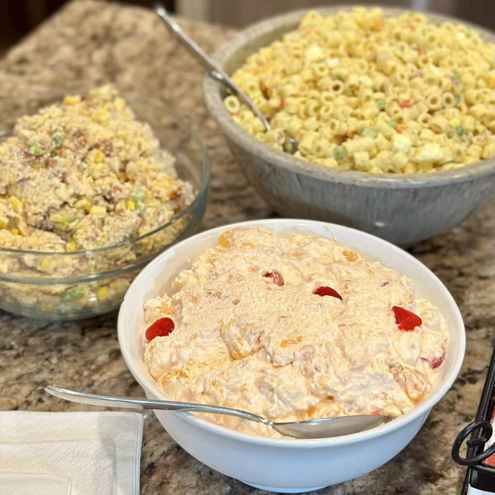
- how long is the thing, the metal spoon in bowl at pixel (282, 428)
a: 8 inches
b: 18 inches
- a
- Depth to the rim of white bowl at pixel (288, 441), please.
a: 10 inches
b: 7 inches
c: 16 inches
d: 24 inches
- d
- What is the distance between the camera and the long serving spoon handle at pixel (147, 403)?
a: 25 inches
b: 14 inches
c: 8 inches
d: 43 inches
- a
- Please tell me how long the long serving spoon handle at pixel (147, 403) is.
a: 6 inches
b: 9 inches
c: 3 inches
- a
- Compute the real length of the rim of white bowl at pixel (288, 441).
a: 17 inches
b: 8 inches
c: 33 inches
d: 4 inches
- b
